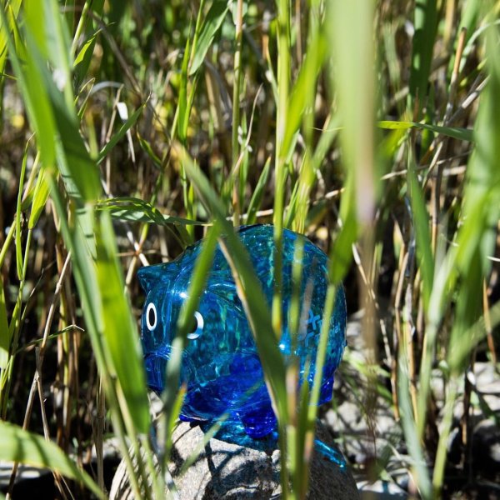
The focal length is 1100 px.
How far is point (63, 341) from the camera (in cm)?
67.2
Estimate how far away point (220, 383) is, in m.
0.560
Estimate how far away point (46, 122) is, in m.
0.406
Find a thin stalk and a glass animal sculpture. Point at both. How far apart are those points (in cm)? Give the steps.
Thin stalk: pixel (444, 438), depth ≈ 44.4 cm
Glass animal sculpture: pixel (232, 337), depth ≈ 55.4 cm
Difference in the image plane ≈ 9.3 cm
Depth difference = 55.4 - 44.4 = 11.0 cm
Distance = √(difference in the image plane² + depth difference²) = √(9.3² + 11.0²) = 14.4 cm
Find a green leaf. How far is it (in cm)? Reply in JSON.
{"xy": [121, 326], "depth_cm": 41.4}
